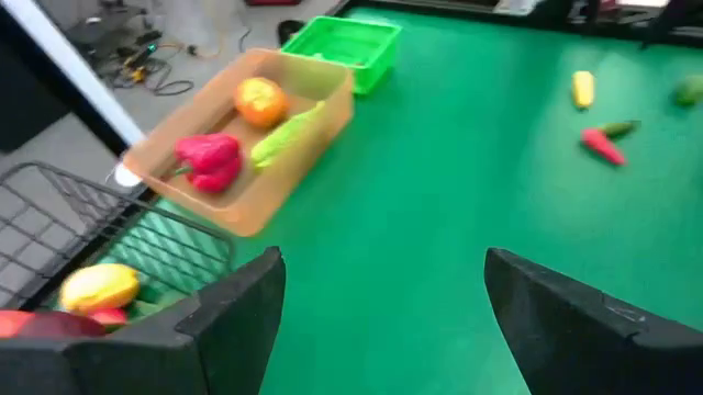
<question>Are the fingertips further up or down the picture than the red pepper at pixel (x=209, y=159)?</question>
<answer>down</answer>
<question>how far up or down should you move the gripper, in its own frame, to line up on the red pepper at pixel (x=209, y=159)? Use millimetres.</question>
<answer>down: 39</answer>
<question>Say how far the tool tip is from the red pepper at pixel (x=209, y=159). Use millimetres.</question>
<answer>355</answer>
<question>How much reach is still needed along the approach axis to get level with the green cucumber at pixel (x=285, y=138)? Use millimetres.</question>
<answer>330</answer>
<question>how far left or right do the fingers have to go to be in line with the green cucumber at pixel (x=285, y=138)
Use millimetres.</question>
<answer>left: 95</answer>
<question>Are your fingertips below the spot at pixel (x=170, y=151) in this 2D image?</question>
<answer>yes</answer>
